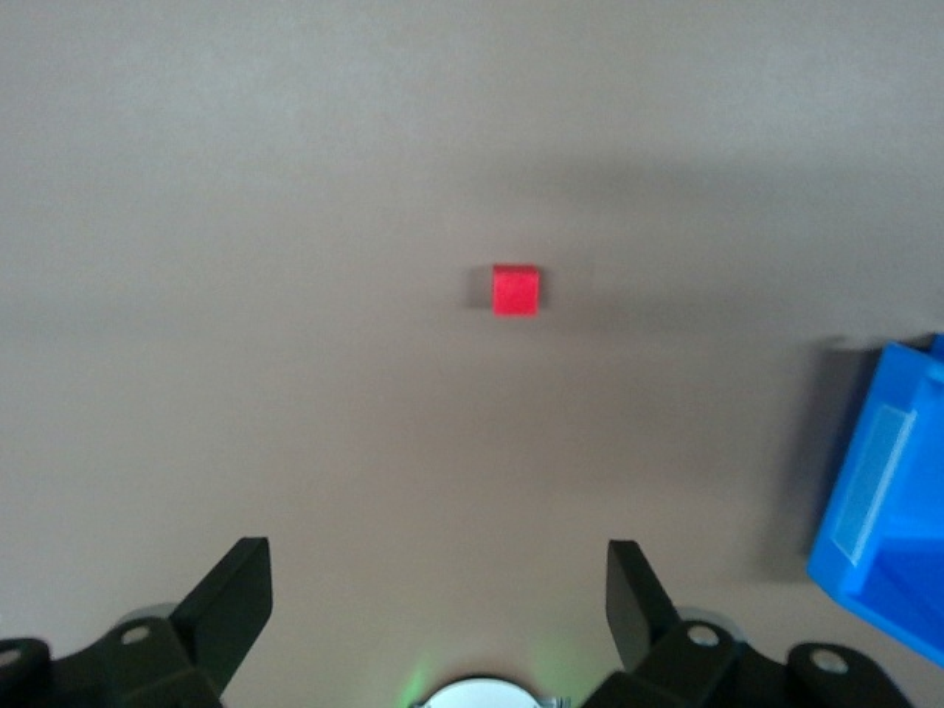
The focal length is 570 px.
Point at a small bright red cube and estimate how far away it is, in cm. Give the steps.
Position in the image: (512, 280)
Edges: (493, 290), (537, 290)
Span in the image = 537 − 493 = 44 px
Real span ≈ 3.4 cm
Depth = focal length × real span / span in the image = 570 × 3.4 / 44 = 44.0 cm
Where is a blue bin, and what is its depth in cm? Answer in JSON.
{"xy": [890, 561], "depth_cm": 56.5}
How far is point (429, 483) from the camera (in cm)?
55.2
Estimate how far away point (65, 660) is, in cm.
10.5
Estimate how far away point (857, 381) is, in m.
0.512
